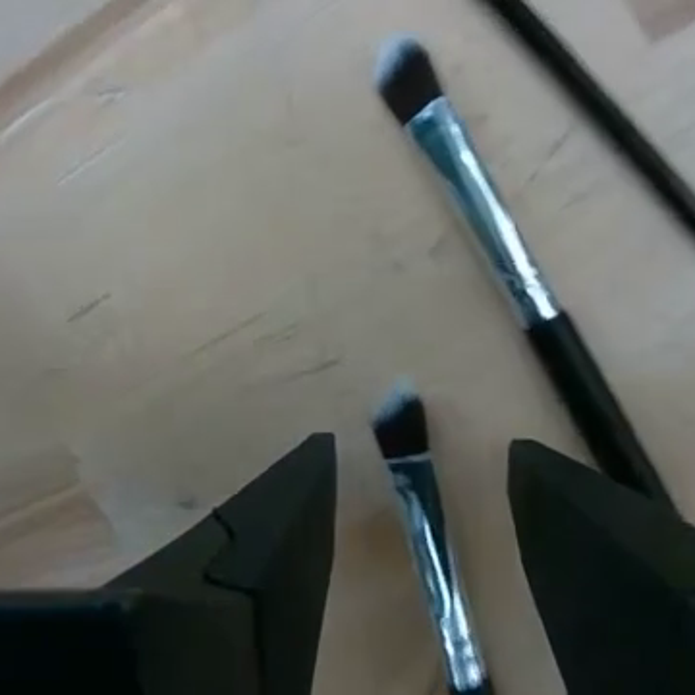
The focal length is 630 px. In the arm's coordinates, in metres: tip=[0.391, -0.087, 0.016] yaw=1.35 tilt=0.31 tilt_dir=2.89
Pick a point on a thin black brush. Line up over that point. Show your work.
Thin black brush: at (431, 531)
Where the gripper would land: (424, 462)
Gap right in the image ≈ 0.001 m
Gap up in the image ≈ -0.012 m
Image right, in the arm's axes = (cos(yaw), sin(yaw)) = (cos(1.35), sin(1.35)) = (0.219, 0.976)
Image up, in the arm's axes = (-sin(yaw), cos(yaw)) = (-0.976, 0.219)
Move = gap right * image right + gap up * image up = 0.001 * (0.219, 0.976) + (-0.012) * (-0.976, 0.219) = (0.012, -0.002) m
Target = tip + move = (0.391, -0.087) + (0.012, -0.002) = (0.403, -0.089) m
Length of the move = sqrt(0.012^2 + (-0.002)^2) = 0.012 m
Lined up already (within 0.02 m)? 0.012 < 0.02, so yes
